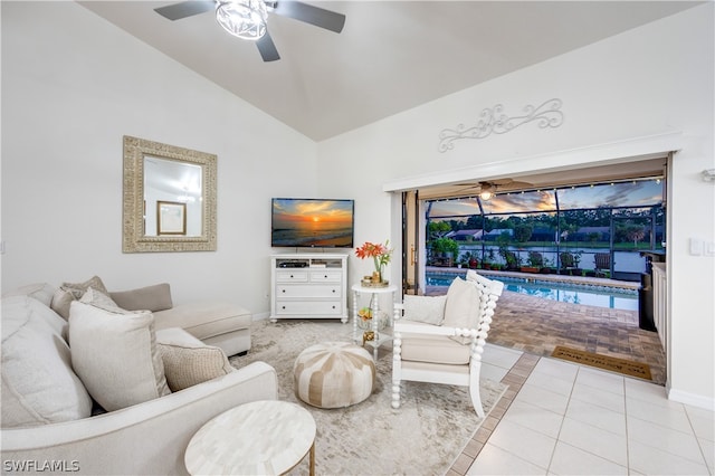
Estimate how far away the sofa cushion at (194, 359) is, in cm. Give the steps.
Endpoints: (165, 377), (227, 356)
Real size ≈ 29.1 cm
Size in pixels = sqrt((227 - 165)^2 + (377 - 356)^2) = 65 px
Focal length ≈ 280 px
Distance = focal length * real size / size in pixels = 280 * 29.1 / 65 = 125.4 cm
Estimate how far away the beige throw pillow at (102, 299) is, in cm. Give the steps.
Endpoints: (82, 294), (126, 311)
Real size ≈ 24.6 cm
Size in pixels = sqrt((126 - 82)^2 + (311 - 294)^2) = 47 px
Distance = focal length * real size / size in pixels = 280 * 24.6 / 47 = 146.6 cm
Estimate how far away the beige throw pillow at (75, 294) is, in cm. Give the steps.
Endpoints: (51, 308), (101, 279)
Real size ≈ 37.5 cm
Size in pixels = sqrt((101 - 51)^2 + (308 - 279)^2) = 58 px
Distance = focal length * real size / size in pixels = 280 * 37.5 / 58 = 181.0 cm
